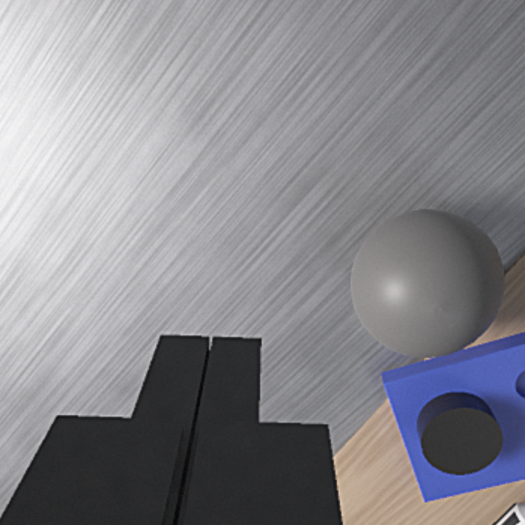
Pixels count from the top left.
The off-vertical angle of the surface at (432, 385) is 90°.
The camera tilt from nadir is 18°.
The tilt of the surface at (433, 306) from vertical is 84°.
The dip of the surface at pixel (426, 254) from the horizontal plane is 39°.
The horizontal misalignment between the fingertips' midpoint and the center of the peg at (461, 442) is 0.12 m.
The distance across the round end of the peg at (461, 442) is 0.03 m.
